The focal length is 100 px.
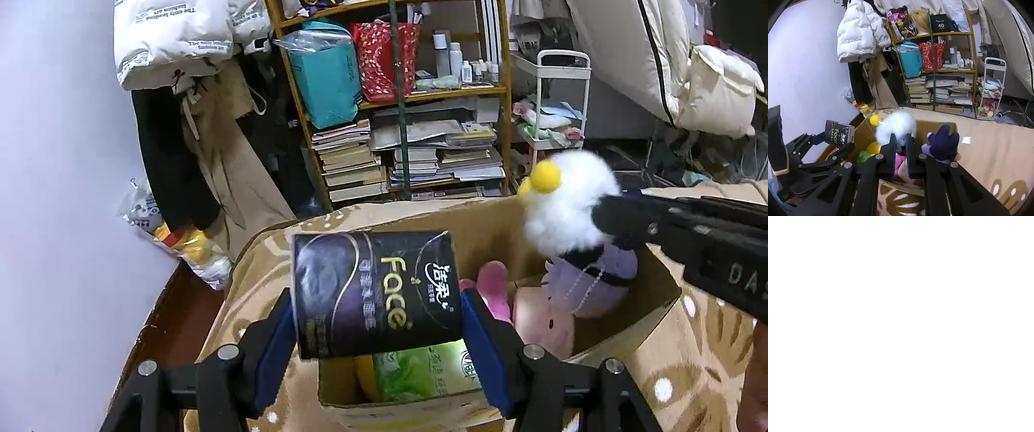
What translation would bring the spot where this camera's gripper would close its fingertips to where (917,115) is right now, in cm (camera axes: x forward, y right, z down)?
(31.6, 7.2, -1.2)

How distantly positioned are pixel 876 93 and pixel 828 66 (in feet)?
2.08

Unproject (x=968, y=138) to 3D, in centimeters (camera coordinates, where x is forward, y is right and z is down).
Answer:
(26.2, 21.4, 8.9)

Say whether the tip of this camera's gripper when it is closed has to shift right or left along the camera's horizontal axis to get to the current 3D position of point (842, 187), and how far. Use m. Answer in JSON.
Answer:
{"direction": "left", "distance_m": 0.036}

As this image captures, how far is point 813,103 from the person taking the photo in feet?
2.48

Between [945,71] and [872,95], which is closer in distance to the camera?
[945,71]

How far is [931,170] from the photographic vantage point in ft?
0.20

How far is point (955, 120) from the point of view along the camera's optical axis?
341 millimetres

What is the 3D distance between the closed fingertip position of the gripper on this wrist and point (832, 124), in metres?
0.13

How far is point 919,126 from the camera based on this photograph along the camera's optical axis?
236mm

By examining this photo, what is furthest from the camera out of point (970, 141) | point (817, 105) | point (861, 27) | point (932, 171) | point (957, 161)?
point (817, 105)

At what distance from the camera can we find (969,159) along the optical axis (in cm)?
20.9

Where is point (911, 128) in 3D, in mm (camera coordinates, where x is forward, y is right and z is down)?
(130, 14, 24)

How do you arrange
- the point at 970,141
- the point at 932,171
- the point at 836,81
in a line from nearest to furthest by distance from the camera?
the point at 932,171
the point at 970,141
the point at 836,81

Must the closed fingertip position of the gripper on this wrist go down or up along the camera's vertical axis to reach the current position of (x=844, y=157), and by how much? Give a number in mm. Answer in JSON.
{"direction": "down", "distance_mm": 37}

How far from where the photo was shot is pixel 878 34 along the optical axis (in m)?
0.63

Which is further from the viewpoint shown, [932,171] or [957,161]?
[957,161]

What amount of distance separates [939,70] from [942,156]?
0.82 meters

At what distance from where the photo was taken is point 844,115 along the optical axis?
3.567 ft

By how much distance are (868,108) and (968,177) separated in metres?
1.12

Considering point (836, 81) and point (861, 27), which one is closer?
point (861, 27)

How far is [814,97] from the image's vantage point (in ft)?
2.50

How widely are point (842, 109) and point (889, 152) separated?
3.831ft

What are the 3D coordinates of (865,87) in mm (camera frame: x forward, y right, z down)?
(947, -340, -222)

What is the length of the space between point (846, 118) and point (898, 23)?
114.2 centimetres

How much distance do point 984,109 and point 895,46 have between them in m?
0.98

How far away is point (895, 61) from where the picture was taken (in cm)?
102.1
